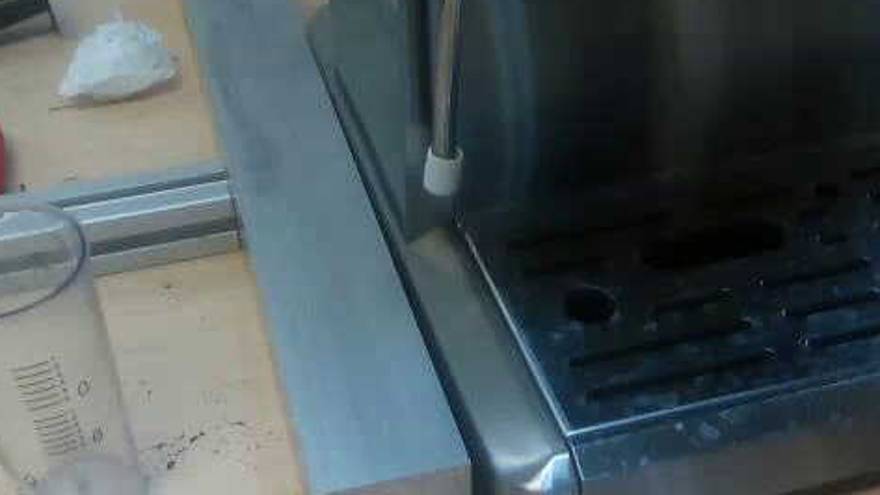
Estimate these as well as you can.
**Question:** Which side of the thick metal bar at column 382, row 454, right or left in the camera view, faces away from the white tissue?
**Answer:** right

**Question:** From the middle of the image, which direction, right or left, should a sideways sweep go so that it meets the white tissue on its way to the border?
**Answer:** left

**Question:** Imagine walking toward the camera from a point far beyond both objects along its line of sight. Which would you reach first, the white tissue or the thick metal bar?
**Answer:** the white tissue

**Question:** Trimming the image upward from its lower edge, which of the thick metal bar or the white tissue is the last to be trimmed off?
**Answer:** the white tissue

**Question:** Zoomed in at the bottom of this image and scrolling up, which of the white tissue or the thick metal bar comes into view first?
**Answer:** the thick metal bar

